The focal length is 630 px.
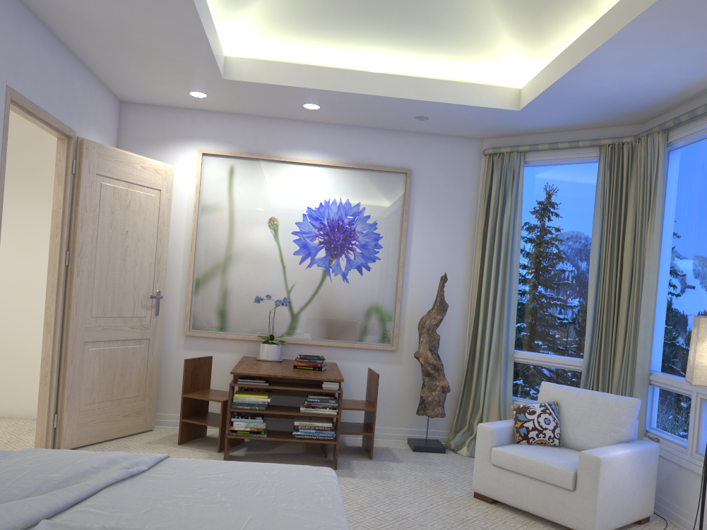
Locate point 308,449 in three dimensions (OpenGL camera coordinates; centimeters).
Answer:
(-33, -135, -453)

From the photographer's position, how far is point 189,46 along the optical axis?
3.62 metres

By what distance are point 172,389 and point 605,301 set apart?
3.31m

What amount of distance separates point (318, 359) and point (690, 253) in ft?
8.19

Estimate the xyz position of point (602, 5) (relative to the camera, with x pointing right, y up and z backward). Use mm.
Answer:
(1284, 1336, -3298)

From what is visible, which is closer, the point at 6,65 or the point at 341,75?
the point at 6,65

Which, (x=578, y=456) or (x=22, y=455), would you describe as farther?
(x=578, y=456)

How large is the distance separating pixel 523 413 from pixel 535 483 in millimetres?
478

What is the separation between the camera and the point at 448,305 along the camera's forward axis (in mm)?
5083

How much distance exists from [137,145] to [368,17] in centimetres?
208

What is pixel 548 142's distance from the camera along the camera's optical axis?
480cm

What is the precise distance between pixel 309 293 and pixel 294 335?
0.36 meters

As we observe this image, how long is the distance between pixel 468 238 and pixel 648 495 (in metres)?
2.36

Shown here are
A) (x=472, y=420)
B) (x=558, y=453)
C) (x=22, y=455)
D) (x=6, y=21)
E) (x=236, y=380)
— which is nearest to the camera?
(x=22, y=455)

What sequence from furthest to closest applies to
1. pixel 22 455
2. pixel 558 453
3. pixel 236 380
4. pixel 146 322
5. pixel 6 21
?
1. pixel 146 322
2. pixel 236 380
3. pixel 558 453
4. pixel 6 21
5. pixel 22 455

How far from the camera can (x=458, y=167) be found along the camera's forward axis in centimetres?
512

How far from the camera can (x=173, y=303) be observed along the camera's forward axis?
16.1 ft

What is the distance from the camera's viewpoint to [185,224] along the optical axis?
4.93 meters

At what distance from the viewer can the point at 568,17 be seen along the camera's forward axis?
356 cm

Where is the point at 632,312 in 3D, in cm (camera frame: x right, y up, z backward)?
(186, -32, -417)

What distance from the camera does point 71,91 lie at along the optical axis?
392 cm

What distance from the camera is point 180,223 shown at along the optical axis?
492 centimetres

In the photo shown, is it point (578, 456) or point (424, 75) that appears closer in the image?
point (578, 456)
